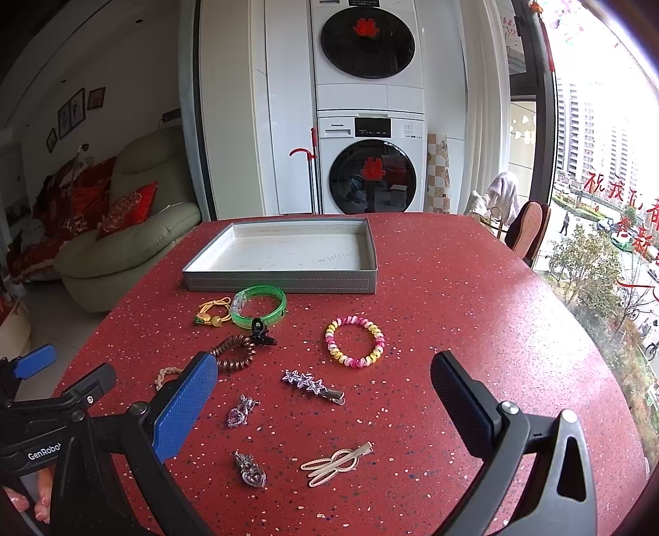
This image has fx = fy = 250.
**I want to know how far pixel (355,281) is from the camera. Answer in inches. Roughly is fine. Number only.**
13

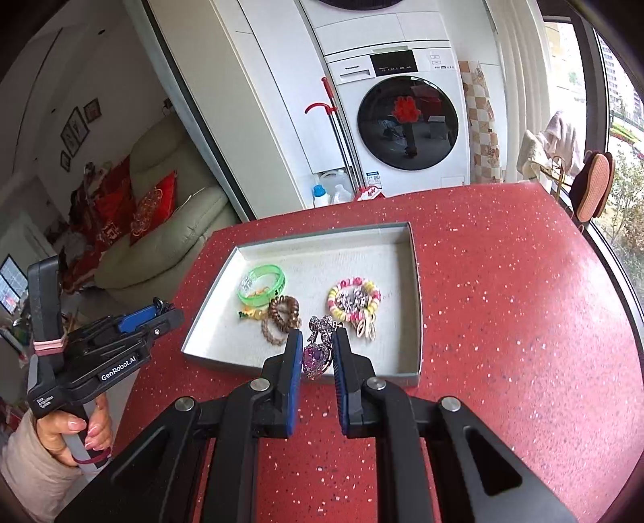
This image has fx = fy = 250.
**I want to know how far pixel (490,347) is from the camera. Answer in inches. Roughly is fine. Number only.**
8

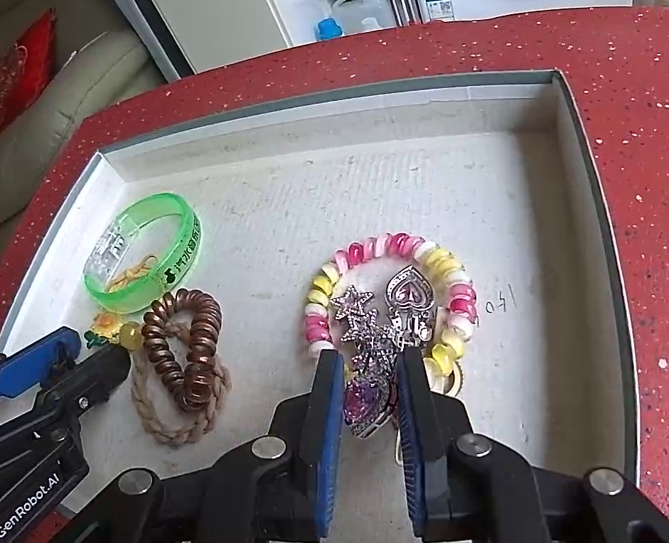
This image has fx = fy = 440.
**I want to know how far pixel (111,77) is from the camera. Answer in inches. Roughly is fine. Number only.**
32

